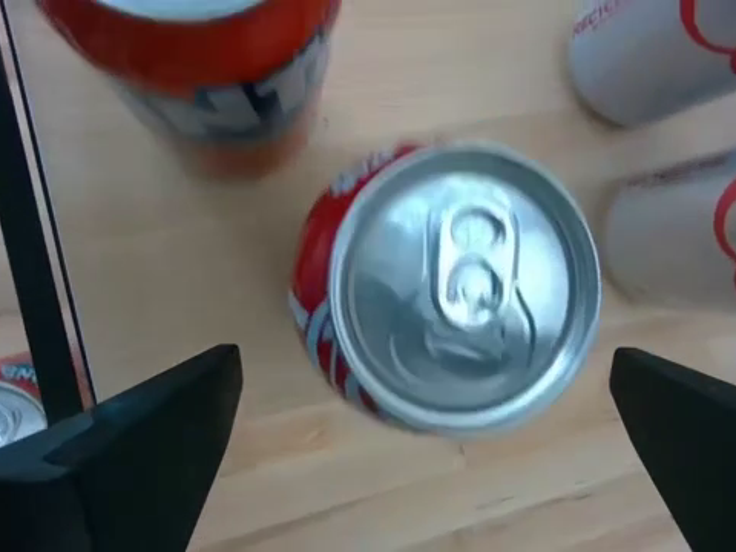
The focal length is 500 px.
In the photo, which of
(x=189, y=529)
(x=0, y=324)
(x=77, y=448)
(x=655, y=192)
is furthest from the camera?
(x=0, y=324)

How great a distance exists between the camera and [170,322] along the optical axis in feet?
0.657

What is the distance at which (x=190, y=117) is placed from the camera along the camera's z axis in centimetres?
11.5

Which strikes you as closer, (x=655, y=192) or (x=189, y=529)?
(x=189, y=529)

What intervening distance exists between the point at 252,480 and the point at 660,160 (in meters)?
0.327

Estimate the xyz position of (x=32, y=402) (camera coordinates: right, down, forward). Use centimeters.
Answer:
(-14.4, 5.4, 21.5)

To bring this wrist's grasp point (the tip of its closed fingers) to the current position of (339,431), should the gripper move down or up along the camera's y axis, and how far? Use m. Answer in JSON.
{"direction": "down", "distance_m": 0.094}

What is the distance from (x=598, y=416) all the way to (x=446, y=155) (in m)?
0.377

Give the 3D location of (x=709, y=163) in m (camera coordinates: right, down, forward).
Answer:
(0.126, -0.042, 0.179)

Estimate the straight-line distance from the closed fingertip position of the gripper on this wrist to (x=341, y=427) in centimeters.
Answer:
27.4

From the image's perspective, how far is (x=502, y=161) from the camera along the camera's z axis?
0.306ft

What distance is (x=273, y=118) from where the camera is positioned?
0.431 ft

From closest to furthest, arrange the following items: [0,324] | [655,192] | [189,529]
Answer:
[189,529], [655,192], [0,324]

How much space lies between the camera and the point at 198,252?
0.203 m

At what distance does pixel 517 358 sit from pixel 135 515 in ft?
0.226

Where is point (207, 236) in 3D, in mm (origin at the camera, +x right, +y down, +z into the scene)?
(-65, -16, 203)

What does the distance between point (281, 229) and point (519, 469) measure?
0.294m

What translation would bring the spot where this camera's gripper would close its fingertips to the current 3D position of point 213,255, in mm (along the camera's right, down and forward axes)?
(-76, -29, 95)

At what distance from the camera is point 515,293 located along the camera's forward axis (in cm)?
9.5

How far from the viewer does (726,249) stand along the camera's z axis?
161 millimetres

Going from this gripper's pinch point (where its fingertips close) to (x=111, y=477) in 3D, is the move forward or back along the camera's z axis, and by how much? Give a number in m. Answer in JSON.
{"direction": "back", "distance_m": 0.045}

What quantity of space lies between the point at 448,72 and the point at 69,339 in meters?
0.181

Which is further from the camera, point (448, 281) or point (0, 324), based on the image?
point (0, 324)

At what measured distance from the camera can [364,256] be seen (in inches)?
3.55

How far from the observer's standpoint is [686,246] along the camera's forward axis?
0.178 metres

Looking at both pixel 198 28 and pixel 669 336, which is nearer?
pixel 198 28

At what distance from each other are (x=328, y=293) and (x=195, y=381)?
2.7 centimetres
